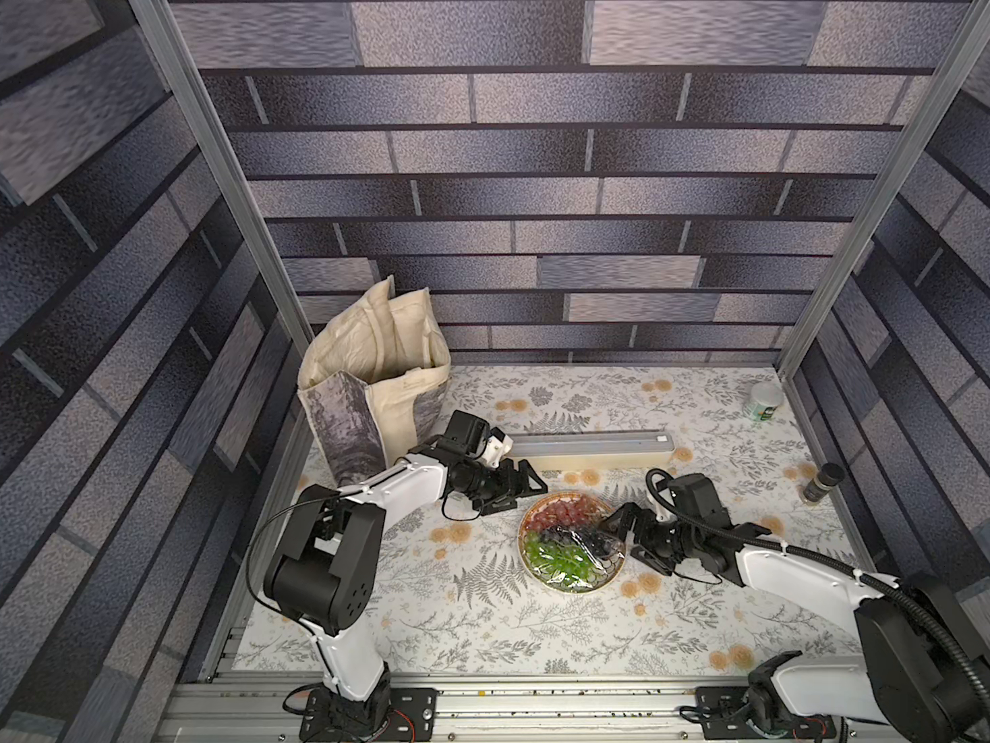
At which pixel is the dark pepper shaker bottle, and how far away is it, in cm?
(832, 473), 91.8 cm
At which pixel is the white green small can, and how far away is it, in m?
(765, 397), 1.085 m
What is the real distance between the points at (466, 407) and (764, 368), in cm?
76.0
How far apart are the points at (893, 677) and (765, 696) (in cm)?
26.7
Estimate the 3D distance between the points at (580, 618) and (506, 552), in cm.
18.0
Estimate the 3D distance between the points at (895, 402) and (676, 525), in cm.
50.1
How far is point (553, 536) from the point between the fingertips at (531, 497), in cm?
8.1
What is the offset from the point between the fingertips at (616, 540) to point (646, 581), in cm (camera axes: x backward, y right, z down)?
-0.8, 5.7, 7.7
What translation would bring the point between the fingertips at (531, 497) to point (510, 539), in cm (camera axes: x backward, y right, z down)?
-3.0, -3.9, 8.6
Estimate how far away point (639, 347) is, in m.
1.237
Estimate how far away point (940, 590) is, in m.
0.459
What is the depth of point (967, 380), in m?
0.750
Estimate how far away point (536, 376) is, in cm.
122.1
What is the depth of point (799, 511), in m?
0.982
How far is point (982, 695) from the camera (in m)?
0.383
